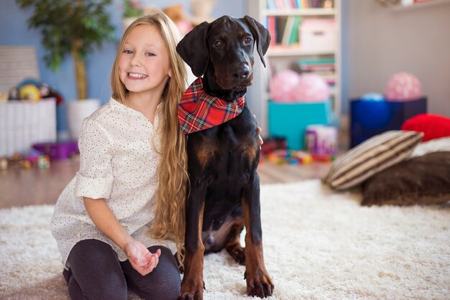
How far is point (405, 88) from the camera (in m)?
3.959
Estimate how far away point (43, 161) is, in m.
4.166
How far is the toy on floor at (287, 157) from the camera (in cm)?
414.5
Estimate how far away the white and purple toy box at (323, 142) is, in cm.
425.4
